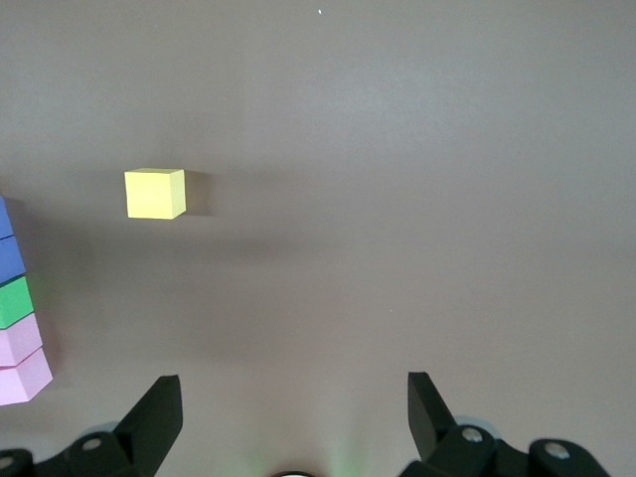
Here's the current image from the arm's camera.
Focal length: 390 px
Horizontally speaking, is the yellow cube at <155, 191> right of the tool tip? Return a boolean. false
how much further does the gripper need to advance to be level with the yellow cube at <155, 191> roughly 0.362 metres
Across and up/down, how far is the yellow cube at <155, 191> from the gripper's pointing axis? 0.206 metres left, then 0.084 metres up
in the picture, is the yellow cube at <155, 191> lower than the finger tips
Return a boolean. false
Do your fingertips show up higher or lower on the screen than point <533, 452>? higher
